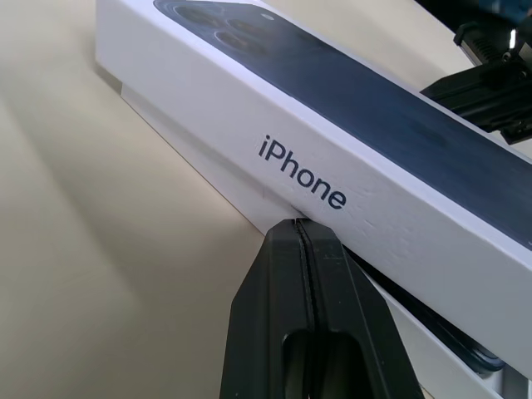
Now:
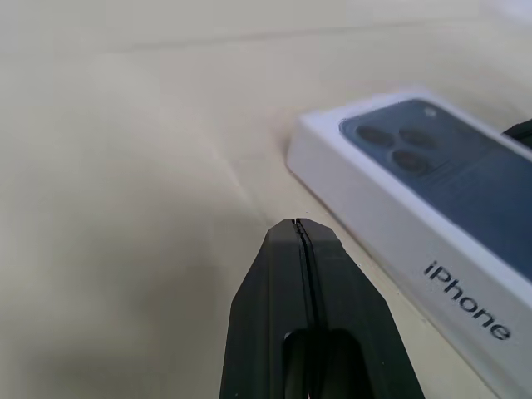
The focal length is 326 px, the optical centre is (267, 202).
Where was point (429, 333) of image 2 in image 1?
hidden
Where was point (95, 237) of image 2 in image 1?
out of view
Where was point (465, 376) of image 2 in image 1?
hidden
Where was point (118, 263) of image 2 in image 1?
out of view
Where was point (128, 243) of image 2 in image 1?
out of view
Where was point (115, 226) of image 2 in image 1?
out of view
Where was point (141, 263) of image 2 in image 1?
out of view
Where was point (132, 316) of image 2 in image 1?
out of view
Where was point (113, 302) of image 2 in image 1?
out of view
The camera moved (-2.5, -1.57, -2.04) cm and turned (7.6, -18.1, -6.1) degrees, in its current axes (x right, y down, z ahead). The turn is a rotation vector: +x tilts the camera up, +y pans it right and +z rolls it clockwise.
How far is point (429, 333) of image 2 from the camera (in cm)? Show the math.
Match in image 1: hidden, so can't triangulate
Depth ≈ 11.4 cm
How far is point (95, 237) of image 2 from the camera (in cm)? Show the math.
Match in image 1: out of view, so can't triangulate
Depth ≈ 10.6 cm
